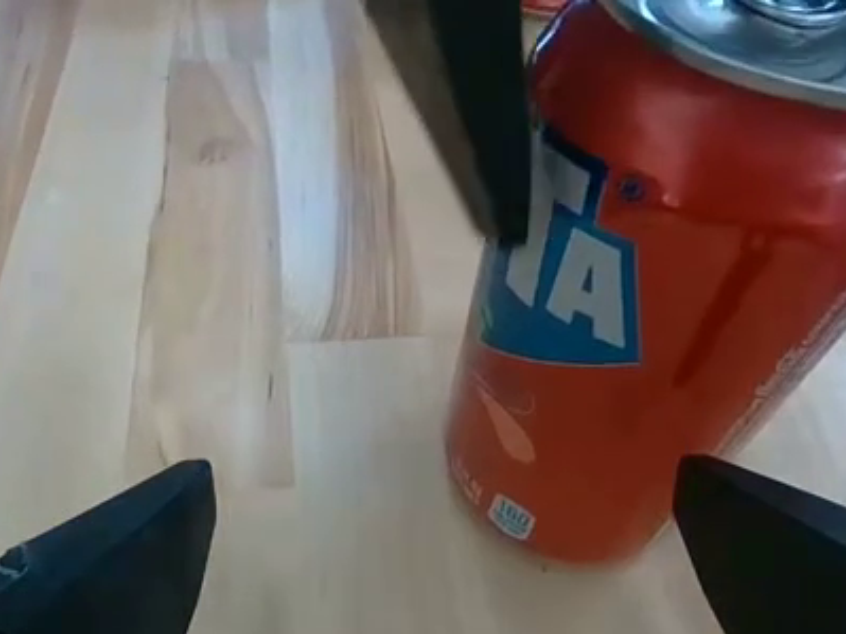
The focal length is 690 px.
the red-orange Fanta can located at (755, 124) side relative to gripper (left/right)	Right
